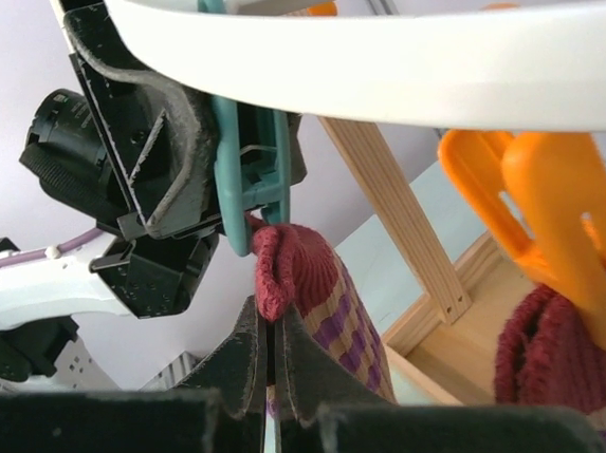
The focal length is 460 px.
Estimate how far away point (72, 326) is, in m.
0.512
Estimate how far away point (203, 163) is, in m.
0.125
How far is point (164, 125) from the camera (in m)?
0.148
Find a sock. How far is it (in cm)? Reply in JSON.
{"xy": [301, 277], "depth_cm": 14.0}
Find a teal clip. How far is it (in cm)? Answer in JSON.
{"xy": [252, 184], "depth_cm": 13.0}
